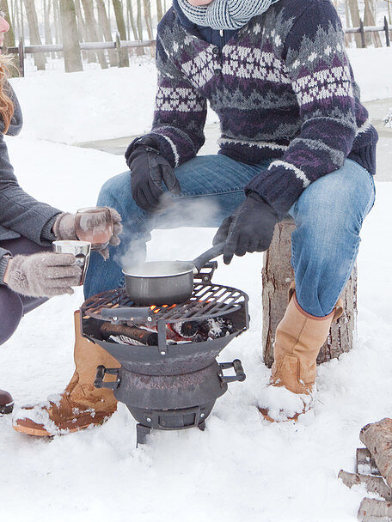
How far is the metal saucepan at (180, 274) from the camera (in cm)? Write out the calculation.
Endpoints: (124, 277), (222, 252)
Actual size: about 28.7 cm
Size in pixels = sqrt((222 - 124)^2 + (277 - 252)^2) = 101 px
Focal length: about 750 px
Distance from the camera = focal length * actual size / size in pixels = 750 * 28.7 / 101 = 213.1 cm
